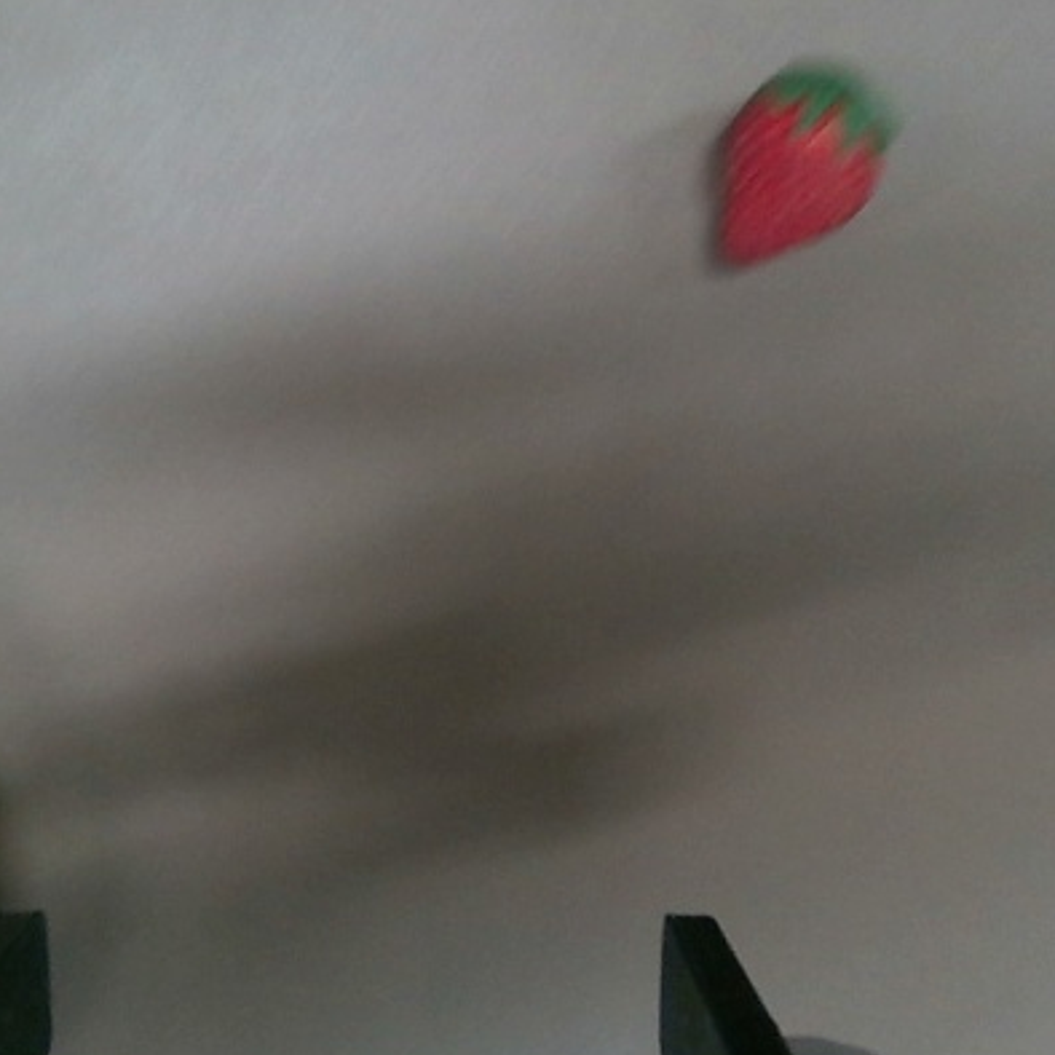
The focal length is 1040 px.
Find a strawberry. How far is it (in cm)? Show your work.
Position in the image: (804, 145)
Edges: (721, 238), (869, 90)
Size in the image = √((869 - 721)² + (238 - 90)²) = 209 px
Physical size ≈ 4.3 cm
Distance from the camera = focal length × physical size / size in the image = 1040 × 4.3 / 209 = 21.4 cm
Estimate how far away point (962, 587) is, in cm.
25.6
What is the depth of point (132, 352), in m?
0.220
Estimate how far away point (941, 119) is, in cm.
22.5
